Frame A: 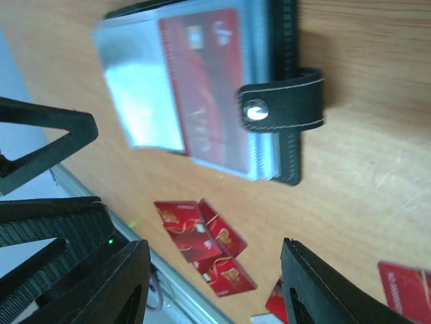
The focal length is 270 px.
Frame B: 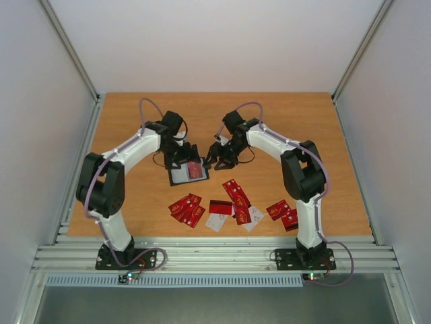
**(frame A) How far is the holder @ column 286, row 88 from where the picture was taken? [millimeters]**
102 mm

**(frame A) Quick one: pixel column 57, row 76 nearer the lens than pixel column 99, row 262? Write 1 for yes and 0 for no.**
1

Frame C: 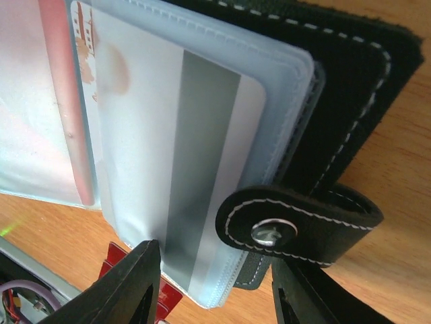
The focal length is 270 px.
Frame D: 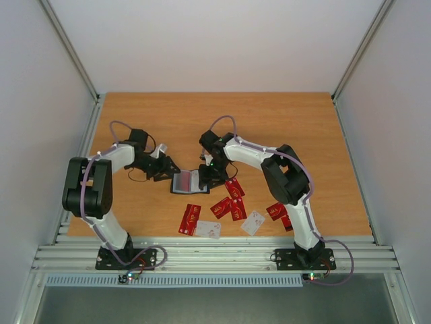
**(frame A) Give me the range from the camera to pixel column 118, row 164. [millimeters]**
320 mm

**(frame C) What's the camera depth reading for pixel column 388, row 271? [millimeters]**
79 mm

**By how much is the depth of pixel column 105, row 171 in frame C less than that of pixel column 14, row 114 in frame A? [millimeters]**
47 mm

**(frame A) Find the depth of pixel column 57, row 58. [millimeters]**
303 mm

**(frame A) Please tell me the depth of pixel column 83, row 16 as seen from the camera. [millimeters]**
224 mm

